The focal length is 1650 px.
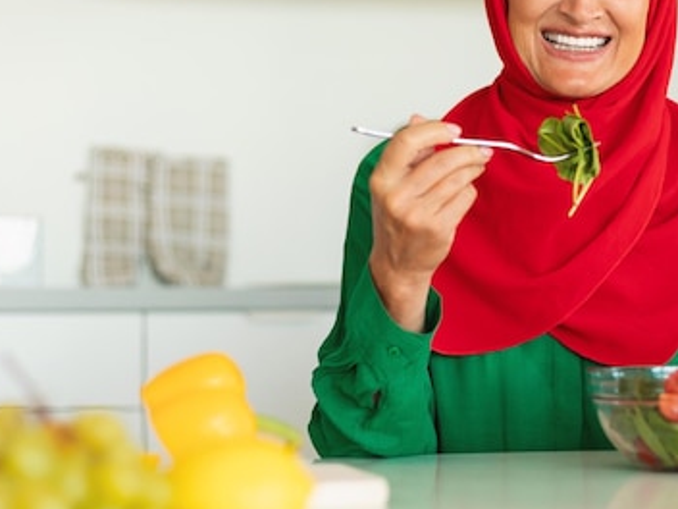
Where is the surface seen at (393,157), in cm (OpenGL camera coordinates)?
(5, 9, -154)

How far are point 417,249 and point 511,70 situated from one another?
0.62 meters

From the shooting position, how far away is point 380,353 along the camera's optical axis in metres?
1.72

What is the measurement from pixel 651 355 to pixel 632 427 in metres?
0.57

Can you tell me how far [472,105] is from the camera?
2.27m

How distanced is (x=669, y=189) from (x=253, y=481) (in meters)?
1.38

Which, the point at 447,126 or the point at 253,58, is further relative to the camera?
the point at 253,58

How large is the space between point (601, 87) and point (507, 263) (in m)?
0.28

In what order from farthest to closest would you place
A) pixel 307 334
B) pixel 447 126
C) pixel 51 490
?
pixel 307 334
pixel 447 126
pixel 51 490

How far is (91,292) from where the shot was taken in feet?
10.8

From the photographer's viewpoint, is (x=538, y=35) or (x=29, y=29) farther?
(x=29, y=29)

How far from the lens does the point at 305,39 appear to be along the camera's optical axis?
3.93 metres

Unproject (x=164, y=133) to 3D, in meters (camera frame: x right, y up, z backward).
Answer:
(-0.41, 0.28, -3.88)

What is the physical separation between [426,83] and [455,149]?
8.02ft

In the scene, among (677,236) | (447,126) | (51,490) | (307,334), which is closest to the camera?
(51,490)

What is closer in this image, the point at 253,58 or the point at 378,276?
the point at 378,276

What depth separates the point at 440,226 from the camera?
157 cm

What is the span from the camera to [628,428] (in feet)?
4.51

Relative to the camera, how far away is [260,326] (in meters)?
3.36

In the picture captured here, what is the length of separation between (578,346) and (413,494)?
0.77m

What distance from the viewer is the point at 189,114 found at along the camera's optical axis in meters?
3.89

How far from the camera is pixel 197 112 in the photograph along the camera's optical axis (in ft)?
12.8

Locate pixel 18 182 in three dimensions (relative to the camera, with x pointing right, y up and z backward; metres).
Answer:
(-0.74, 0.17, -3.82)
